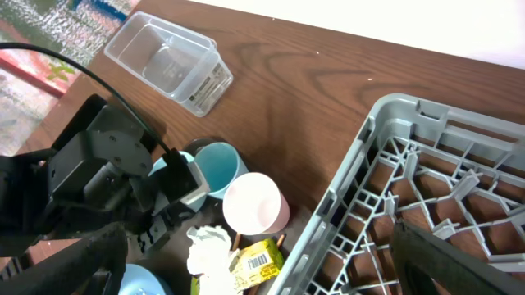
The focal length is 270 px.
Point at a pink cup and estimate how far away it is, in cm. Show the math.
Location: (256, 209)
Opposite edges: (256, 173), (256, 233)
Size in the image = 233 - 173 = 60 px
True size: about 7.3 cm
Distance = focal length * true size / size in the image = 270 * 7.3 / 60 = 32.9 cm
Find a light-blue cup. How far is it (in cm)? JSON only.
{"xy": [219, 162], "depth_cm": 39.8}
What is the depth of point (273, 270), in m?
0.333
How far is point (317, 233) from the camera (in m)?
0.294
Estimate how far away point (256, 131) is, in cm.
47.2
